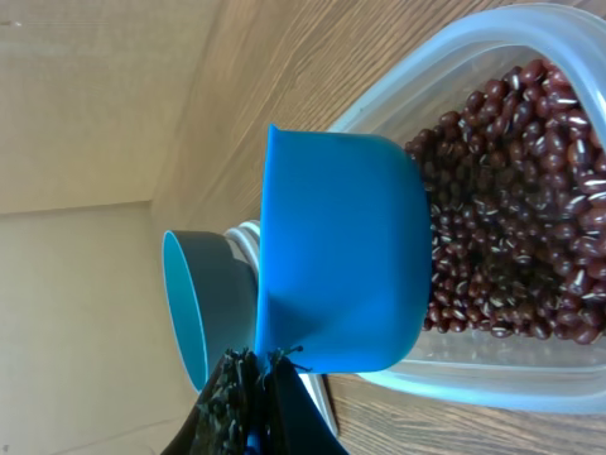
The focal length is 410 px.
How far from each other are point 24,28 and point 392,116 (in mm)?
464

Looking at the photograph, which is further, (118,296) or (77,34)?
(118,296)

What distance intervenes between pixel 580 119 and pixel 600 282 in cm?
4.7

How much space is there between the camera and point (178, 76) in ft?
1.93

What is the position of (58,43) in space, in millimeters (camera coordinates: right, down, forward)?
(-290, -219, 459)

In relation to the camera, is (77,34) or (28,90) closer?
(77,34)

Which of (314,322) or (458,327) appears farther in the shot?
(458,327)

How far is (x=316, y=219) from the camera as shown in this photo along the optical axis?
10.6cm

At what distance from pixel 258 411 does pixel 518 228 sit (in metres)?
0.12

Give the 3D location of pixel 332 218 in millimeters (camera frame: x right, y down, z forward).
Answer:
(7, -2, 107)

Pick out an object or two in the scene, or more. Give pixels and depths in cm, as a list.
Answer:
- tub [523, 37]: 10.8 cm

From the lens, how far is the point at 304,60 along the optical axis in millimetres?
326

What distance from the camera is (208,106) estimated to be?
0.56 meters

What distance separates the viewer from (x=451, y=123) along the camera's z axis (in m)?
0.16

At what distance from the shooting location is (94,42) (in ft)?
1.55

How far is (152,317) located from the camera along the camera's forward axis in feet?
3.62

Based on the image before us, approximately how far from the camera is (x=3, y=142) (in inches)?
24.89

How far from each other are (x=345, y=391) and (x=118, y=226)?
3.071ft
